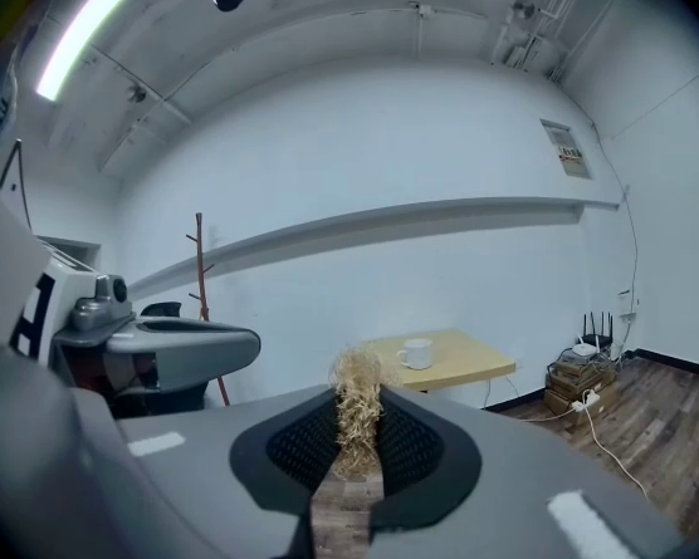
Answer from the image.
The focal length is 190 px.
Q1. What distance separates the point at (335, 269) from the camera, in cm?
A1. 118.1 centimetres

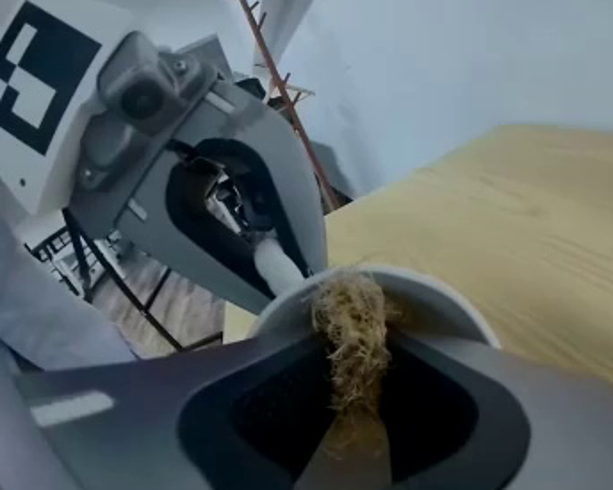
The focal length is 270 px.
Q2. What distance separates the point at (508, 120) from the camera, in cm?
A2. 41.2 centimetres

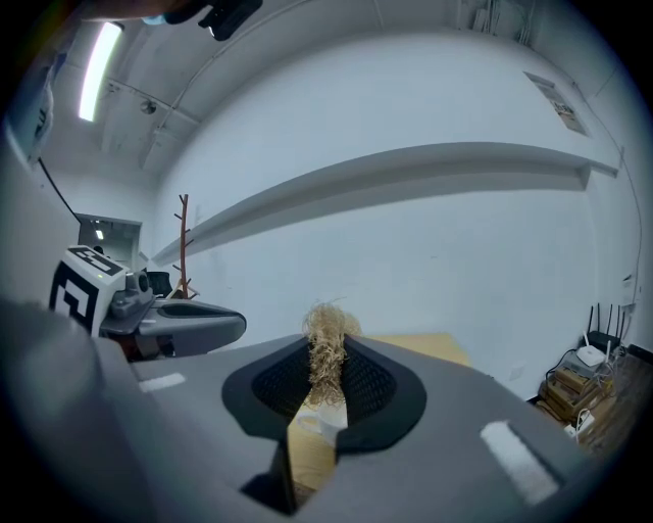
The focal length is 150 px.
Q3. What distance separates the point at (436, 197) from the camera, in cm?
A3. 55.5 centimetres

